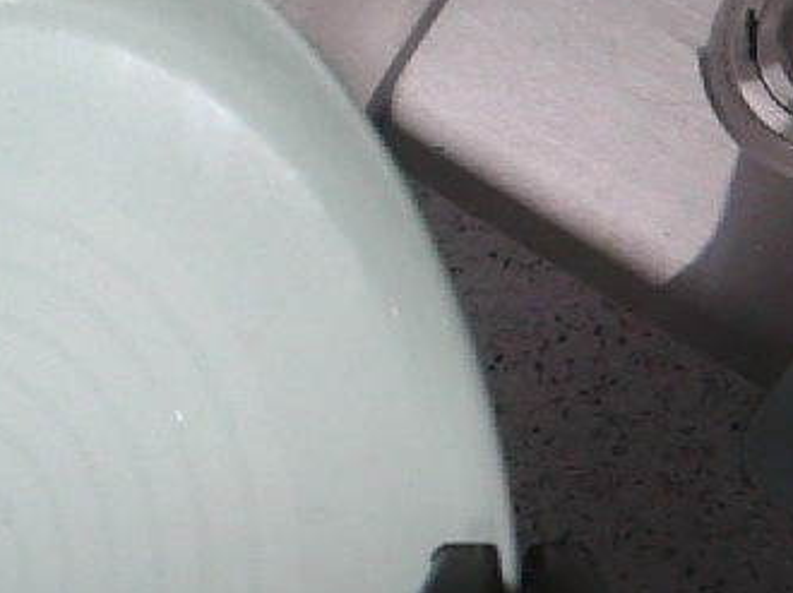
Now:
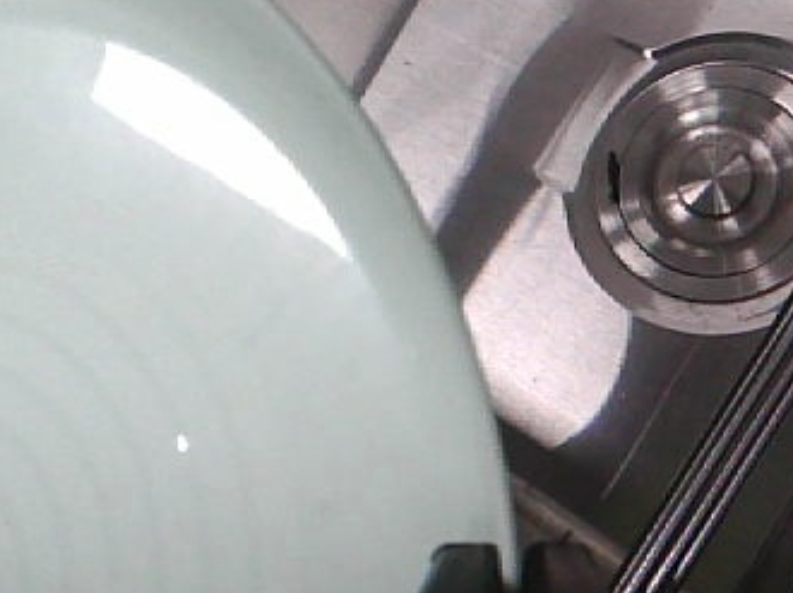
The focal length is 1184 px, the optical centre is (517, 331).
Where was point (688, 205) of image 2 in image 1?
out of view
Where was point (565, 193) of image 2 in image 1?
[700, 50]
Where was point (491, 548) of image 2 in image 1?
on the gripper
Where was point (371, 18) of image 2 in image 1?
out of view
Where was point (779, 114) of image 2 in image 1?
out of view
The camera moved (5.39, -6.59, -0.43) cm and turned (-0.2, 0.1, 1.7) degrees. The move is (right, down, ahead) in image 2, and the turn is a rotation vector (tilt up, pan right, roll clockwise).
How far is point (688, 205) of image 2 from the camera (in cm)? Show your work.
In image 1: out of view, so can't triangulate
Depth ≈ 50.7 cm
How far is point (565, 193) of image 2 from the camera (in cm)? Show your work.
In image 1: (700, 50)
Lens distortion: small
Without the rotation = (700, 50) rotated by (0.2, -0.1, -1.7) degrees = (690, 40)
Disparity in y = 40 − 193 = -153 px
Pixels from centre = 40 − 331 = -291 px
Depth = (focal length × move down − pixels from centre × move ahead) ÷ disparity = (1184 × (-6.59) − (-291) × (-0.43)) ÷ (-153) = (-7802.56 − 125.13) ÷ (-153) = -7927.69 ÷ (-153) = 51.8 cm
